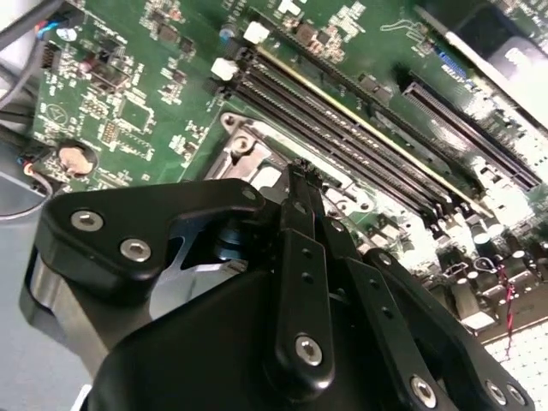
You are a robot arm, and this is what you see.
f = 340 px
Operator: Estimate how far from the lens the spot at pixel (350, 199) is.
[A] 0.20 metres [B] 0.39 metres
Robot: [A]
Operator: Depth reading at the spot at pixel (65, 65)?
[A] 0.26 metres [B] 0.17 metres
Robot: [B]
Operator: What's the spatial distance between the spot at pixel (65, 65) and the spot at pixel (513, 241)?
[A] 0.49 metres [B] 0.87 metres [C] 1.56 metres [D] 0.27 metres
Robot: [D]
